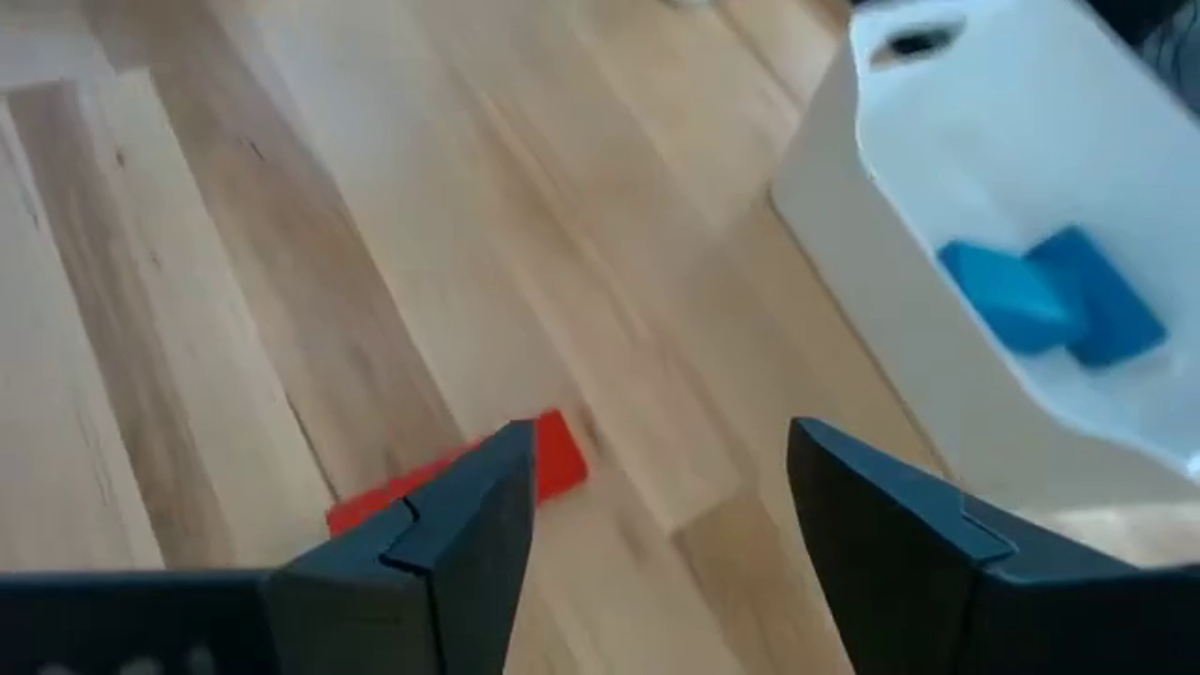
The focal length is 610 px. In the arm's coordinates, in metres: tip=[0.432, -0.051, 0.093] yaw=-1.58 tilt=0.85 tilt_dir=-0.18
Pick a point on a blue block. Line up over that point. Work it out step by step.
Blue block: at (1127, 330)
Where the gripper would land: (581, 537)
Error right in the picture ≈ 0.244 m
Error up in the picture ≈ 0.097 m
Picture right, in the arm's axes = (cos(yaw), sin(yaw)) = (cos(-1.58), sin(-1.58)) = (-0.009, -1.000)
Picture up, in the arm's axes = (-sin(yaw), cos(yaw)) = (1.000, -0.009)
Move = error right · picture right + error up · picture up = 0.244 · (-0.009, -1.000) + 0.097 · (1.000, -0.009) = (0.095, -0.245) m
New position = tip + move = (0.432, -0.051) + (0.095, -0.245) = (0.527, -0.296) m
Length of the move = √(0.095² + (-0.245)²) = 0.263 m
Lined up before the move (within 0.02 m)? 0.263 ≥ 0.02, so no
